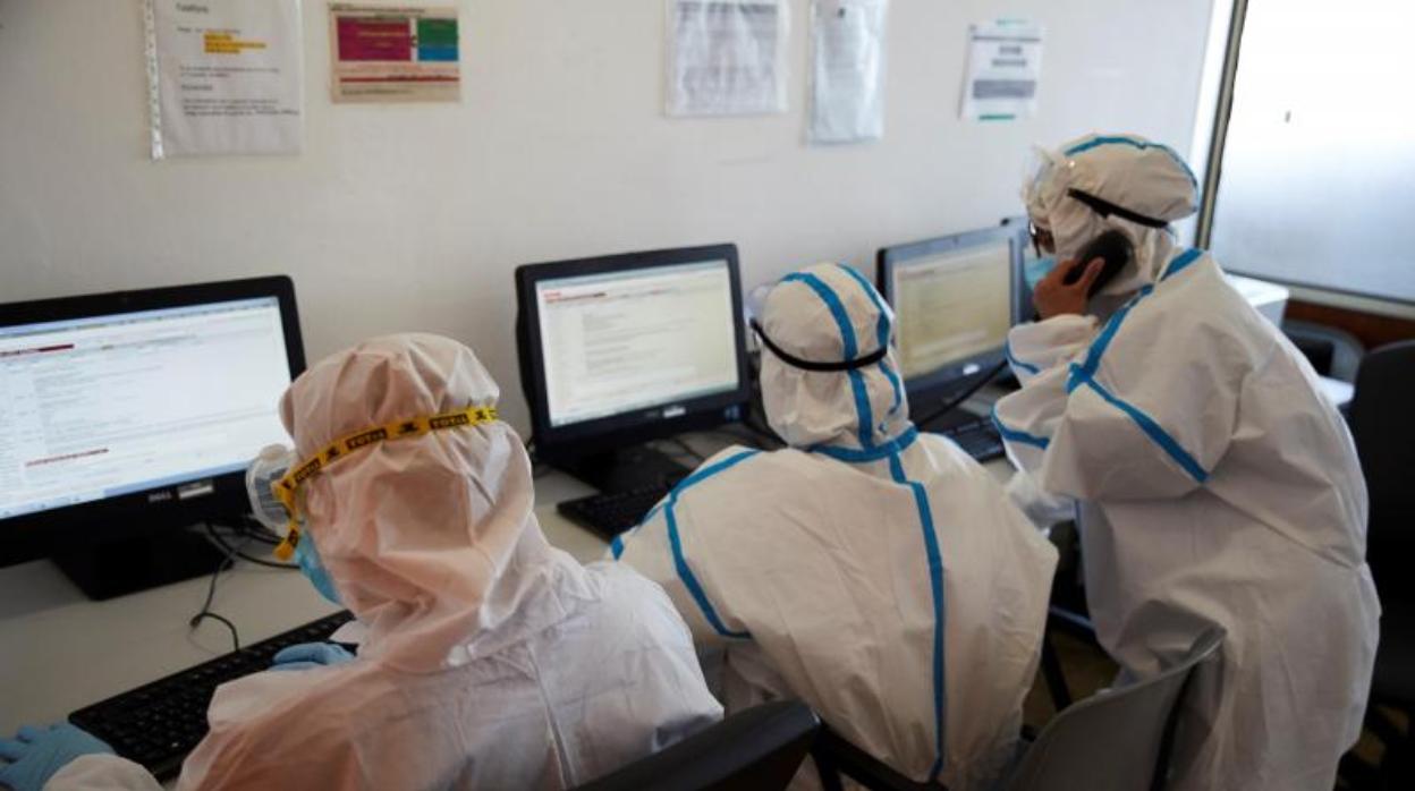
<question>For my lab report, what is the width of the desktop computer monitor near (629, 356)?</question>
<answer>around 1.6 feet</answer>
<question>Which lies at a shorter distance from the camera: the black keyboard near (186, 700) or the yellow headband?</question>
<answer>the yellow headband</answer>
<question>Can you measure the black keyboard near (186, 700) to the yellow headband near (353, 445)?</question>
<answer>around 1.7 feet</answer>
